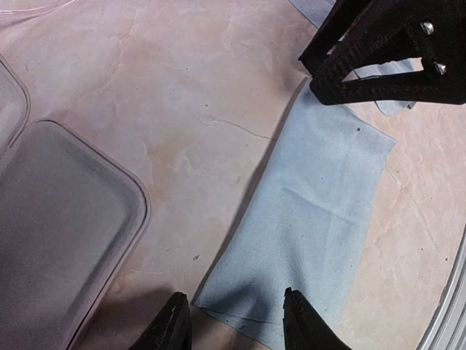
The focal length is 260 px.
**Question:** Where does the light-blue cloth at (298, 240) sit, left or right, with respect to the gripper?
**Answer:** Right

